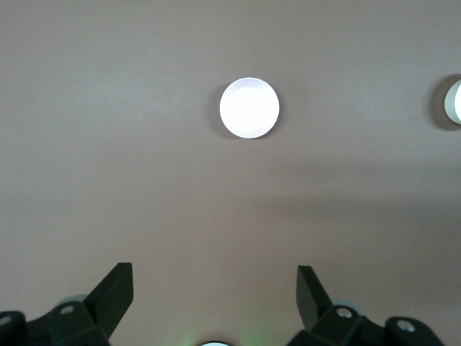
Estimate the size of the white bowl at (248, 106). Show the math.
True span ≈ 12.4 cm
Opposite edges: (249, 77), (249, 138)
Span in the image = 138 − 77 = 61 px
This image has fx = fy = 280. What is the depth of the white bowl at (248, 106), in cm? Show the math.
Depth = focal length × true span ÷ span in the image = 280 × 12.4 ÷ 61 = 56.9 cm
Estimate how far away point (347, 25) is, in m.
0.579
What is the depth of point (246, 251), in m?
0.662
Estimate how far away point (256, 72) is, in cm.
59.7
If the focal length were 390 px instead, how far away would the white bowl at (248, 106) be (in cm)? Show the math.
Depth = focal length × true span ÷ span in the image = 390 × 12.4 ÷ 61 = 79.3 cm
